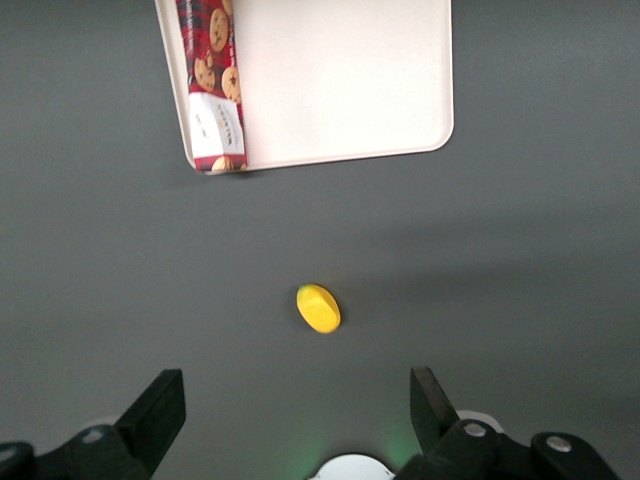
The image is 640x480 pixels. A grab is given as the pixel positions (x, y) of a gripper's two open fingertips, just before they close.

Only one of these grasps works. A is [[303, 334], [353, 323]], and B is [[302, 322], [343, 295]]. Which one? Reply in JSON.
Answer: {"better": "B", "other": "slips"}

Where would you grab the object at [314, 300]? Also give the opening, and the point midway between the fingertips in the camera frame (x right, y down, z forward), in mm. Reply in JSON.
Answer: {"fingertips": [[296, 319], [339, 286]], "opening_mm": 88, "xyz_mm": [-8, 90, 606]}

